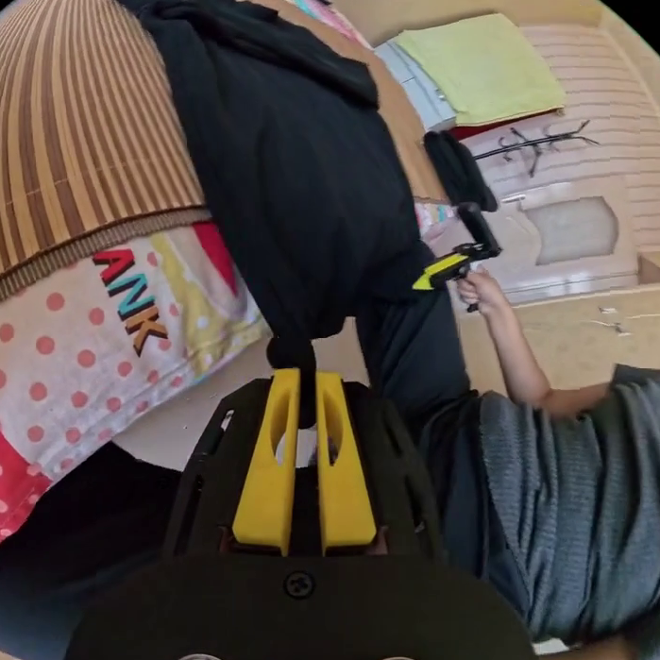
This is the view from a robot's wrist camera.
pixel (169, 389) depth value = 19.8 centimetres
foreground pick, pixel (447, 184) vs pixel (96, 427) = pixel (96, 427)
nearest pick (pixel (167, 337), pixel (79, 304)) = pixel (79, 304)
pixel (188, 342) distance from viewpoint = 20.3 centimetres
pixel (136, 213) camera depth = 15.6 centimetres
